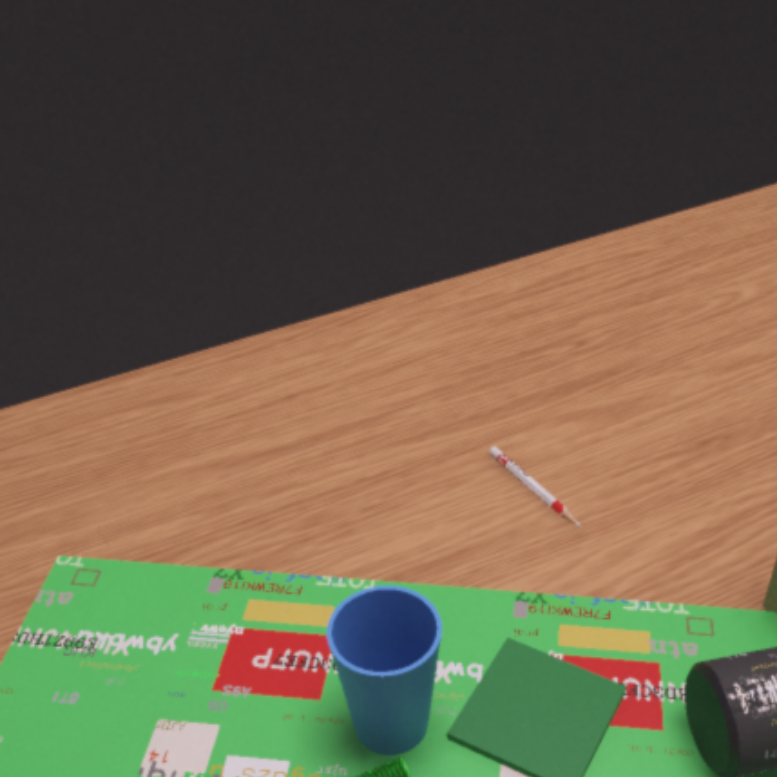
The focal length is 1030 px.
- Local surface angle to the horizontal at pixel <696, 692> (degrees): 90
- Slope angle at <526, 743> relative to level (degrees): 0
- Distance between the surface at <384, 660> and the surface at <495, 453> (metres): 0.262
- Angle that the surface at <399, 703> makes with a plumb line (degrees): 6
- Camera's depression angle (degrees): 37
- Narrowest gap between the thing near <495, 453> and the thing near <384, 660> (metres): 0.208
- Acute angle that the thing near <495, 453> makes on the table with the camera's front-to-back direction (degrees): 31
